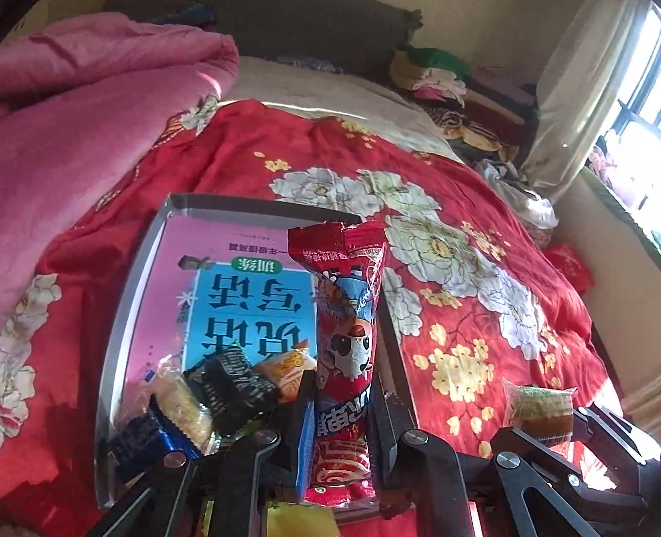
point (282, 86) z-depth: 0.92 m
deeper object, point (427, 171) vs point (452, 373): point (427, 171)
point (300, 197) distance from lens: 0.39 m
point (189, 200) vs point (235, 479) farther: point (189, 200)
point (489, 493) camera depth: 0.05 m
